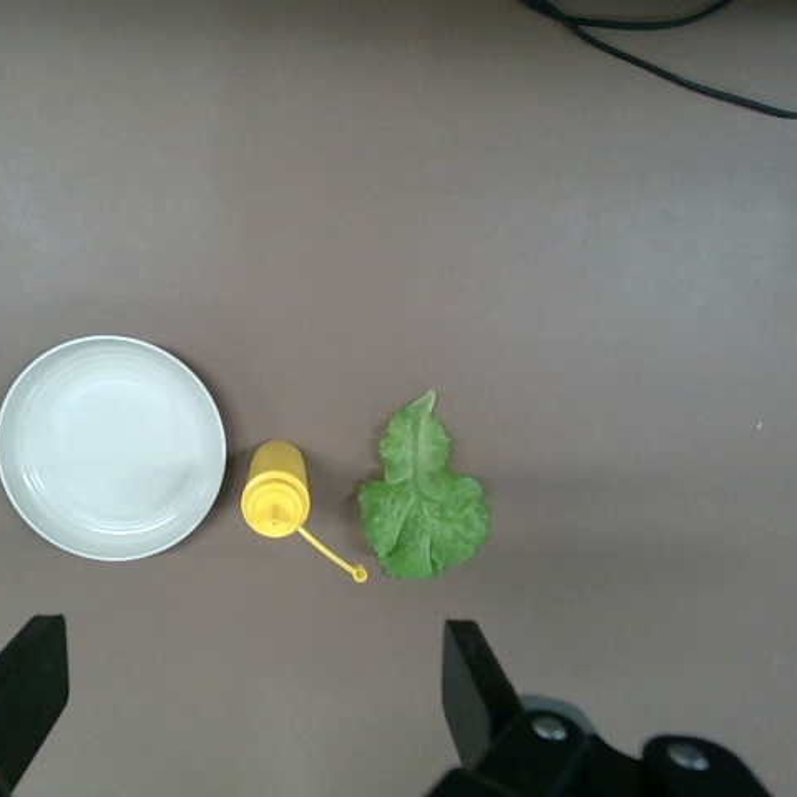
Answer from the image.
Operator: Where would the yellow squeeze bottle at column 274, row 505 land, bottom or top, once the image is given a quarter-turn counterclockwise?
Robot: bottom
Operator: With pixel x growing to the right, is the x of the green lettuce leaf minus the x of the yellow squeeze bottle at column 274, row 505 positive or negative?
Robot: positive
